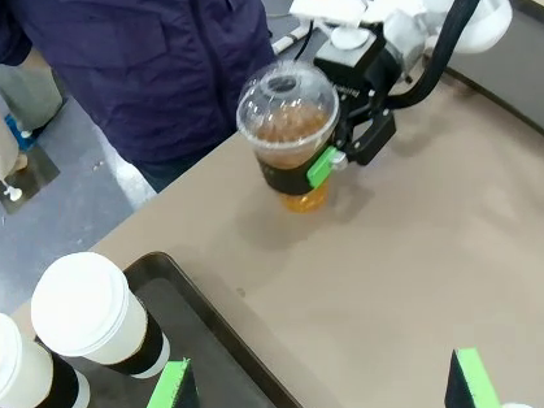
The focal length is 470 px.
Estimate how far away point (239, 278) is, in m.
0.54
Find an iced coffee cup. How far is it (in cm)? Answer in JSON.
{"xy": [290, 105], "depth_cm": 40.8}
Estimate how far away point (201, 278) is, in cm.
55.4
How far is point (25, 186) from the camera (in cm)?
197.5
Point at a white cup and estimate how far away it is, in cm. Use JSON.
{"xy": [87, 316], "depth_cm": 36.7}
